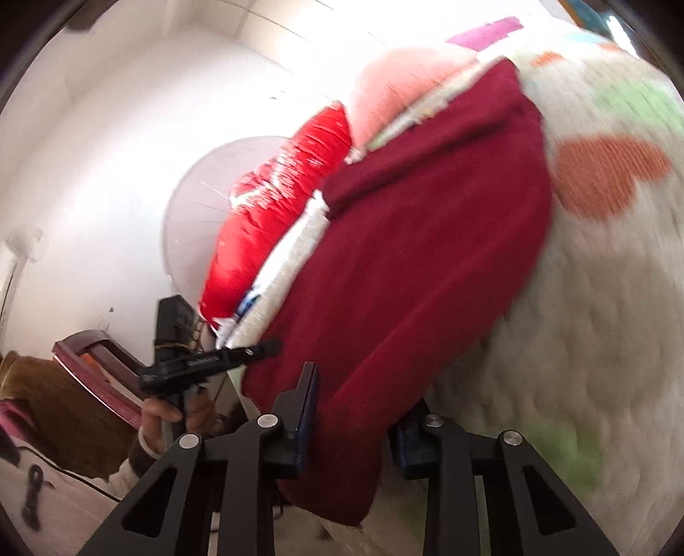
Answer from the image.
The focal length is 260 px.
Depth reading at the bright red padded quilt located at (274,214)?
69.2 cm

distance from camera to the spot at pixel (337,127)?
71.2 cm

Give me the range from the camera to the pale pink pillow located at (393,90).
46.7 cm

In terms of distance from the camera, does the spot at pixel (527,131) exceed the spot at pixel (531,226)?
yes

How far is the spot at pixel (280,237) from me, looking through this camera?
72.7 cm

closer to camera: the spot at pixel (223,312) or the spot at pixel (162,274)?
the spot at pixel (223,312)

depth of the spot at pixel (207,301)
71.7 cm

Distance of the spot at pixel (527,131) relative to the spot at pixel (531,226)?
11.8 cm

